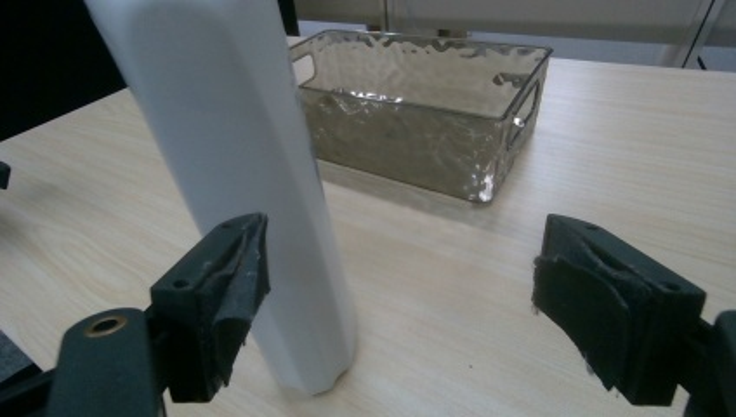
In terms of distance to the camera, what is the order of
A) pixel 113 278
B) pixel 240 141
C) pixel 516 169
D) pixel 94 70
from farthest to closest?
pixel 94 70
pixel 516 169
pixel 113 278
pixel 240 141

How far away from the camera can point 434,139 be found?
0.28 metres

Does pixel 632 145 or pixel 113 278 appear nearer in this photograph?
pixel 113 278

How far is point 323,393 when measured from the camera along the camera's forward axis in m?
0.20

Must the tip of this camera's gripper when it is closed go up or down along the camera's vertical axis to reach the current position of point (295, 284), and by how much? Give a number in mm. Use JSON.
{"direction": "down", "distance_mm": 24}

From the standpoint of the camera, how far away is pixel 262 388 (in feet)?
0.68

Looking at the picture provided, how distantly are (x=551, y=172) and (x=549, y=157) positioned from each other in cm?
2.5

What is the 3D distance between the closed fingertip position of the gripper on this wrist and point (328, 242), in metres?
0.06

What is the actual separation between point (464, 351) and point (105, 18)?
211mm

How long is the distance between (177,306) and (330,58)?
450 millimetres

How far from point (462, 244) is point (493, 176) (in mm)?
58

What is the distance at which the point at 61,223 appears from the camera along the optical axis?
0.34 meters

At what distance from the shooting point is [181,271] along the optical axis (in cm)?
6.9

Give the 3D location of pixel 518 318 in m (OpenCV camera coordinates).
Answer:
(0.090, 0.066, 0.224)

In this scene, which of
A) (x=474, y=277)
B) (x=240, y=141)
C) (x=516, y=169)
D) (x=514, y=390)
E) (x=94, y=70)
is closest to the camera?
(x=240, y=141)

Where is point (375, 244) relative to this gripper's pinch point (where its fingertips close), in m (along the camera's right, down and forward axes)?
(-0.003, 0.020, 0.169)

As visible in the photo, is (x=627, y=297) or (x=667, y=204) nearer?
(x=627, y=297)

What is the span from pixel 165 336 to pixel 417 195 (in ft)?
0.88

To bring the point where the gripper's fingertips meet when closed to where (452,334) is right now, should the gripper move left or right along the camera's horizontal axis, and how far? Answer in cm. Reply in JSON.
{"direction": "right", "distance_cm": 4.1}

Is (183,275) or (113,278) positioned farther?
(113,278)

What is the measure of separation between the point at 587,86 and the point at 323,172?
33.6cm

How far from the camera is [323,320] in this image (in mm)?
172

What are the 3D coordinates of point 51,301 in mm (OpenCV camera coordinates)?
(-227, 67, 269)

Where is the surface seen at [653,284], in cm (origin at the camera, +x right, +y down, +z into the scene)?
(5.0, 1.3, 6.5)

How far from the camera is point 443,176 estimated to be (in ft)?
0.99

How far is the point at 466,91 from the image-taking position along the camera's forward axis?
16.11 inches

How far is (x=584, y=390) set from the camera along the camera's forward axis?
0.625 ft
